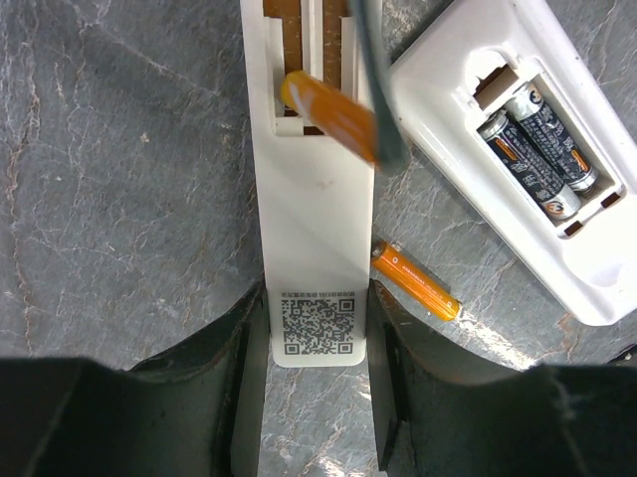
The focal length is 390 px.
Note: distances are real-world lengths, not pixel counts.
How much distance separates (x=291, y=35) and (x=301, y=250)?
0.202 feet

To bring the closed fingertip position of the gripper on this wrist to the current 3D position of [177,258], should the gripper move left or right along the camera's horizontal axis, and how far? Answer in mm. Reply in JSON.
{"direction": "left", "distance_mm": 53}

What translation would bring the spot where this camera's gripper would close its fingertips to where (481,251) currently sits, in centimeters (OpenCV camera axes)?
(6.4, -1.5, 0.3)

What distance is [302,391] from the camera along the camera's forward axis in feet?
0.59

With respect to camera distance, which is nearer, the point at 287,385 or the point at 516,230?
the point at 516,230

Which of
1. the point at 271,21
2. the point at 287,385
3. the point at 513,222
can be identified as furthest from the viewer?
the point at 287,385

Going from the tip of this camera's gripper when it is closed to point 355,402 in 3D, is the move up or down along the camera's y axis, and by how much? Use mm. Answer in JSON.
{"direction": "down", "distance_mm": 58}

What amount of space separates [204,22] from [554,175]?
0.12 metres

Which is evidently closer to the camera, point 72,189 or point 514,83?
point 514,83

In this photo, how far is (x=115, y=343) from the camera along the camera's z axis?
6.35 inches

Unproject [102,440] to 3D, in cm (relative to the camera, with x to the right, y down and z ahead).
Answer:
(-2.2, 2.0, 3.8)

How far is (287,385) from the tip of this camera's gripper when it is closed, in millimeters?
56

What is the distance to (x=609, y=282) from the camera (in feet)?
0.45

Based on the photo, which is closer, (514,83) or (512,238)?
(514,83)

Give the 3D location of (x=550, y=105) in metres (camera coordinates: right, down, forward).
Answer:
(0.067, -0.040, 0.115)

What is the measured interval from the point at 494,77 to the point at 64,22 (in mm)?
124

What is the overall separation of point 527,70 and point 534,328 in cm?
11.3

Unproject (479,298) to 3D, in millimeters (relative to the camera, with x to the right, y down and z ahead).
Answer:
(64, 25, 162)

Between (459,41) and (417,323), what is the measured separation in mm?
76

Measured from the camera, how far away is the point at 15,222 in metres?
0.14

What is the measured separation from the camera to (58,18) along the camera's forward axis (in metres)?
0.11

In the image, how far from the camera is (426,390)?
0.06m

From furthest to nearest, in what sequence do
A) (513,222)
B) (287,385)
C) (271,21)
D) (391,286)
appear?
(287,385) → (391,286) → (513,222) → (271,21)

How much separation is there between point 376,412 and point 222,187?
8.8cm

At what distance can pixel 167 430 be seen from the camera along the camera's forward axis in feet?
0.17

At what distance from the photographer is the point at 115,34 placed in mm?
113

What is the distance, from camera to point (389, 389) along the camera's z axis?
0.09 metres
